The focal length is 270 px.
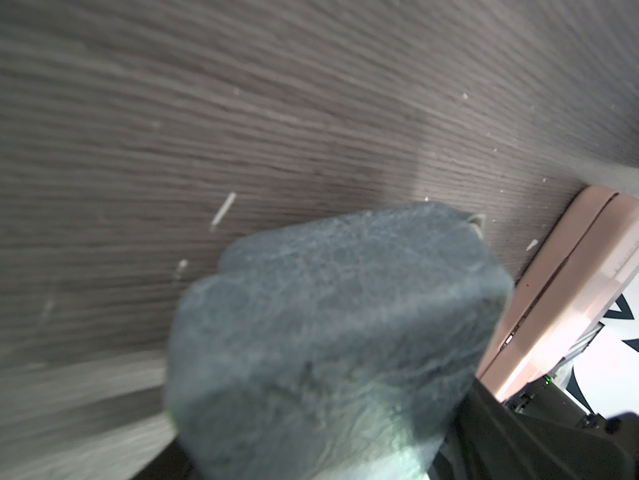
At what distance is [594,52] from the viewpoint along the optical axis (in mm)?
93

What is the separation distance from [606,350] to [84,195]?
33.05 inches

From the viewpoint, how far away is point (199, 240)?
67mm

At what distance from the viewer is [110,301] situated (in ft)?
0.215

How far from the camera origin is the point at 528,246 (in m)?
0.155

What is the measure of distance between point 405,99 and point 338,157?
0.024 metres

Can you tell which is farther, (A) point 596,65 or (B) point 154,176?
(A) point 596,65

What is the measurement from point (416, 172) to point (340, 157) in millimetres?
29

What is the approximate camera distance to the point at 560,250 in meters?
0.157

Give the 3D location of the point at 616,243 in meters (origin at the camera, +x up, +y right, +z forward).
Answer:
(-0.002, 0.169, 0.138)

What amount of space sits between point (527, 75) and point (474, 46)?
1.20 inches

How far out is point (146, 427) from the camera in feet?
0.295

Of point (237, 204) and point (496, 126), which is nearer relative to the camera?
point (237, 204)

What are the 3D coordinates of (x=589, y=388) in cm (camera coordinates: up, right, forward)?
(-30.9, 60.3, 55.2)

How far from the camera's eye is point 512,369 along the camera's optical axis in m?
0.179

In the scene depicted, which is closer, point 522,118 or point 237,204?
point 237,204

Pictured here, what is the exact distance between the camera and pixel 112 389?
78 millimetres
